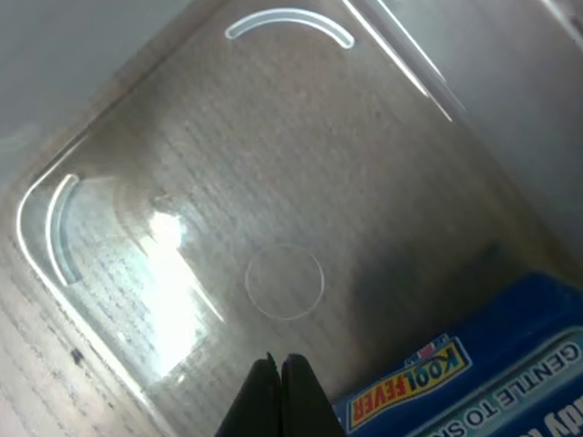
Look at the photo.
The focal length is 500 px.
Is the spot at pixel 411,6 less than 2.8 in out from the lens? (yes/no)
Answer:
No.
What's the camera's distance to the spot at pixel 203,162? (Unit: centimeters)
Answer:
12.7
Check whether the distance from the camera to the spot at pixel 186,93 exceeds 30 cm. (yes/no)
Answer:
No.
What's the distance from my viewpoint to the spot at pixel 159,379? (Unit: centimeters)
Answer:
13.7
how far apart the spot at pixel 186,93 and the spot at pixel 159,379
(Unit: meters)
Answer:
0.079
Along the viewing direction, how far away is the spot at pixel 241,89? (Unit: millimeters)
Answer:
124
